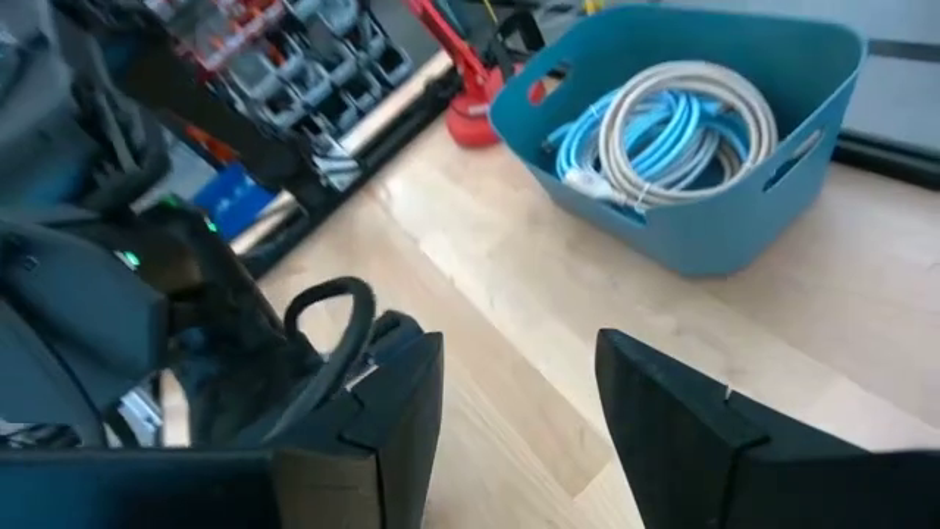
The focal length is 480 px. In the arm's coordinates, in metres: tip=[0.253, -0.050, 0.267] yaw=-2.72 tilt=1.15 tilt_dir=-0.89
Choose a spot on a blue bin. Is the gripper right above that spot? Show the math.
Blue bin: pixel (798, 56)
Going straight down, the gripper lands: below the picture
Offset right in the picture ~ 0.168 m
Offset up in the picture ~ 0.289 m
Picture right, in the arm's axes = (cos(yaw), sin(yaw)) = (cos(-2.72), sin(-2.72)) = (-0.912, -0.409)
Picture up, in the arm's axes = (-sin(yaw), cos(yaw)) = (0.409, -0.912)
Move = offset right * picture right + offset up * picture up = 0.168 * (-0.912, -0.409) + 0.289 * (0.409, -0.912) = (-0.035, -0.332) m
New position = tip + move = (0.253, -0.050) + (-0.035, -0.332) = (0.218, -0.382) m
Length of the move = sqrt((-0.035)**2 + (-0.332)**2) = 0.334 m
Lined up (within 0.02 m)? 0.334 >= 0.02, so no
